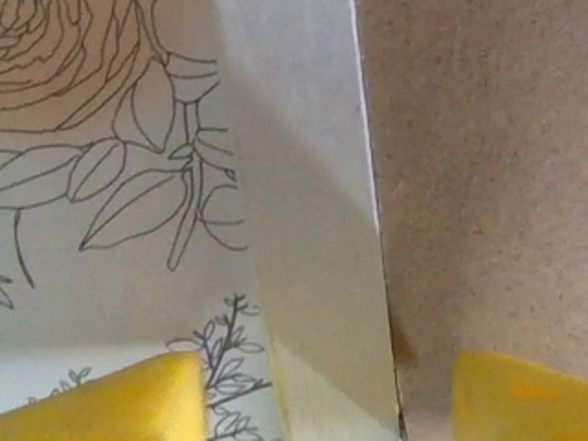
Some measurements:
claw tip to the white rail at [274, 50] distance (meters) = 0.04
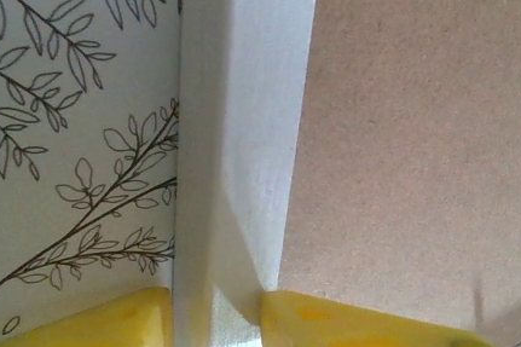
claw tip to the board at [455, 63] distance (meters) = 0.08
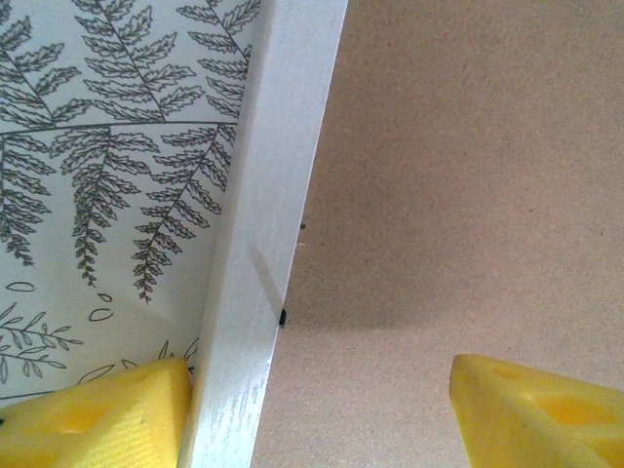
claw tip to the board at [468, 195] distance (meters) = 0.07
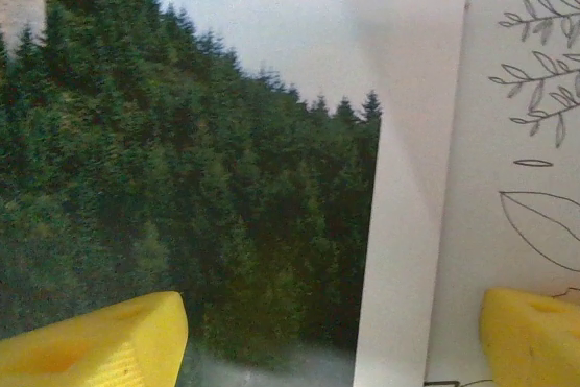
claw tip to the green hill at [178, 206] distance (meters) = 0.05
